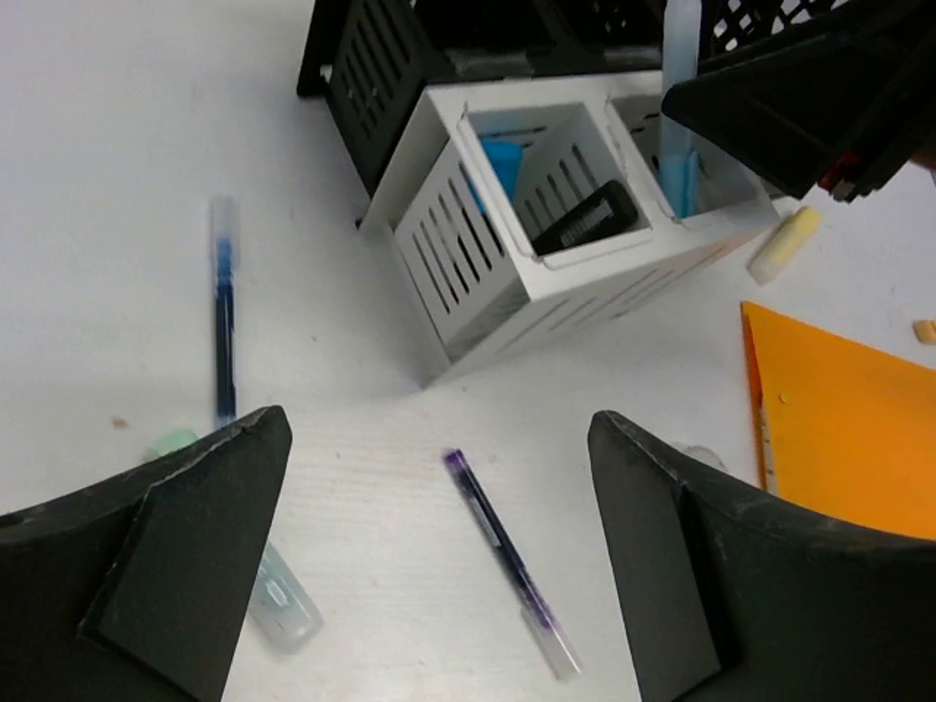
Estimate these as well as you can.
Suppose two copies of the blue pen at x=224, y=307 slid sideways at the same speed in opposite directions. Which way, right or left, is the one that exits the photo first going?
left
Suppose the pale green highlighter at x=278, y=593 gets flicked horizontally so it leaves the picture as soon as possible. Does it go right or left?
left
Which way would a fan aimed from the blue pen at x=224, y=307 at the purple pen at x=505, y=556 push the air, right or left as seen by the camera?
right
From the wrist camera's view, which side of the pale green highlighter at x=278, y=593 faces toward the gripper: left or right?
right
